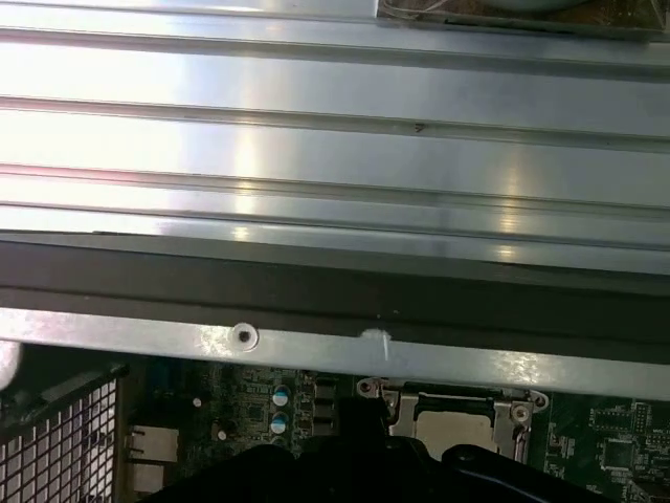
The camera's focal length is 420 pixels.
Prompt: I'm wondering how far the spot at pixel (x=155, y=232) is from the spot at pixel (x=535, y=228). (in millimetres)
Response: approx 225 millimetres

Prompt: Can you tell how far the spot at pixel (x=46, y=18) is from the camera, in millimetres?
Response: About 236 millimetres.

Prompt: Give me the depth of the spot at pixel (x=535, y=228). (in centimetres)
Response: I'd say 24.6 centimetres.

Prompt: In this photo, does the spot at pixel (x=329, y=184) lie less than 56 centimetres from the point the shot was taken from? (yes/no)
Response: Yes.

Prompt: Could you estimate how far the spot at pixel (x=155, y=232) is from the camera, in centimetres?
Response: 24.2 centimetres.

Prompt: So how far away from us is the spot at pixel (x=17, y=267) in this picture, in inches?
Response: 3.0 inches.

